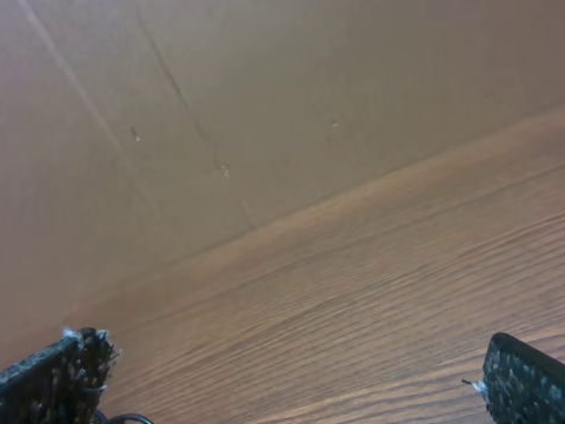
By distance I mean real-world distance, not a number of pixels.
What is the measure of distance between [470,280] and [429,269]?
0.149ft

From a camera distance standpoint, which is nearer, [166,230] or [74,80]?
[74,80]

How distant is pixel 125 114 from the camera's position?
59.9 cm

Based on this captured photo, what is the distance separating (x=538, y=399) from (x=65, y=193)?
28.49 inches

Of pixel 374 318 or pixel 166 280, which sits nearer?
pixel 374 318

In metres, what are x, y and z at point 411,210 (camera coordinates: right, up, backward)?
(0.169, 0.002, -0.490)

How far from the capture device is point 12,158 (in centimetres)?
63.9

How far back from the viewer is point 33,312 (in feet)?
2.521

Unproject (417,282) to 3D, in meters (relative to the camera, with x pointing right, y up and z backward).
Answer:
(0.133, -0.069, -0.371)

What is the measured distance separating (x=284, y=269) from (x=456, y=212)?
0.227 meters

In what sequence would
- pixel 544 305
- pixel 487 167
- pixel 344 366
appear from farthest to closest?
1. pixel 487 167
2. pixel 344 366
3. pixel 544 305

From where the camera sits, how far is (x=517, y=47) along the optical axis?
0.526m

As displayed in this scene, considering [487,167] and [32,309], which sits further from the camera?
[32,309]

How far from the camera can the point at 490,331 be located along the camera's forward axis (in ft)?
0.936

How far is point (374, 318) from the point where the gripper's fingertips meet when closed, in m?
0.281

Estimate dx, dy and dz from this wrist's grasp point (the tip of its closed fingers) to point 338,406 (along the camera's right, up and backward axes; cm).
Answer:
(3.9, -11.6, -19.8)

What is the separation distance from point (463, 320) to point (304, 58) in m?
0.413

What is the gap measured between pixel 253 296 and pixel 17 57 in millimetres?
493

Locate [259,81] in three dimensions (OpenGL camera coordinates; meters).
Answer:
(-0.033, 0.193, -0.567)

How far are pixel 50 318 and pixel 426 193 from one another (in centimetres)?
72.7

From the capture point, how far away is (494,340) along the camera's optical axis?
8.9 centimetres

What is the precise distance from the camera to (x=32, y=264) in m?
0.722

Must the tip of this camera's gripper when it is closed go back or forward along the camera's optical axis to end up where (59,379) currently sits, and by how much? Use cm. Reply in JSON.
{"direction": "back", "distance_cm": 1.8}

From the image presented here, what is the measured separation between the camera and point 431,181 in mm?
528

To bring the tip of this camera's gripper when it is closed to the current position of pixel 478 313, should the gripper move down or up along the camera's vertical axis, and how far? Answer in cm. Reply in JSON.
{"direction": "down", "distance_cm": 4.9}

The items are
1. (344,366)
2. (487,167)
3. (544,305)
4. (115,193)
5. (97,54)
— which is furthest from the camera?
(115,193)

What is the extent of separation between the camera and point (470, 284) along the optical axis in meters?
0.335
